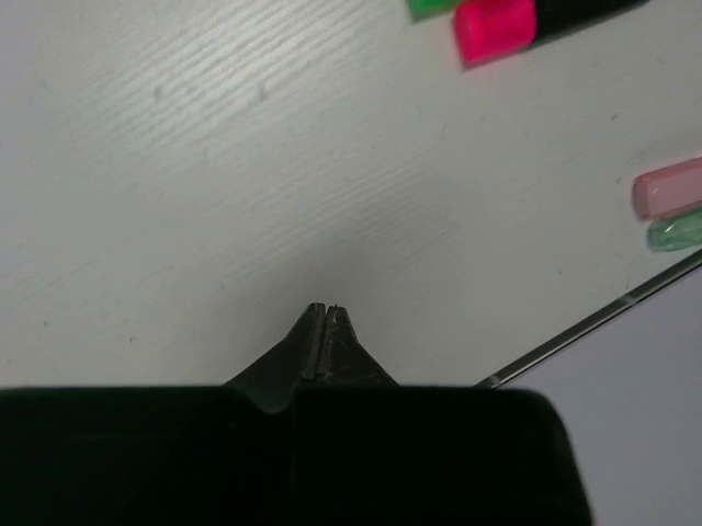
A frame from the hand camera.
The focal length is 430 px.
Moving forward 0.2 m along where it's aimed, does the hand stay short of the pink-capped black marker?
No.
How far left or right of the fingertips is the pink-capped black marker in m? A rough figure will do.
Right 0.07 m.
